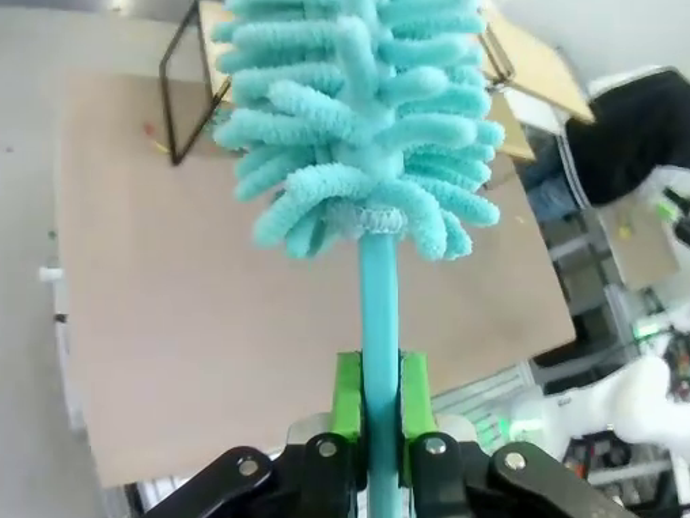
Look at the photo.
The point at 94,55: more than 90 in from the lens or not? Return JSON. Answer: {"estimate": false}
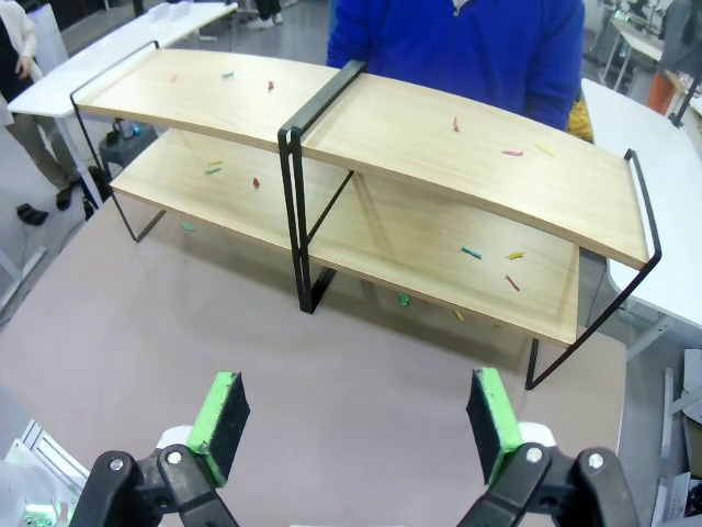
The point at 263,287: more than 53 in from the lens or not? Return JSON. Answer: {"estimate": false}
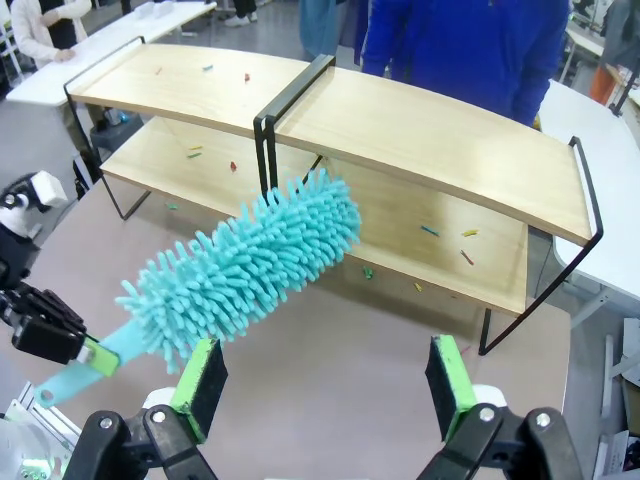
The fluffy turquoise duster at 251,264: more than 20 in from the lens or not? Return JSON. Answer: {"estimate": false}
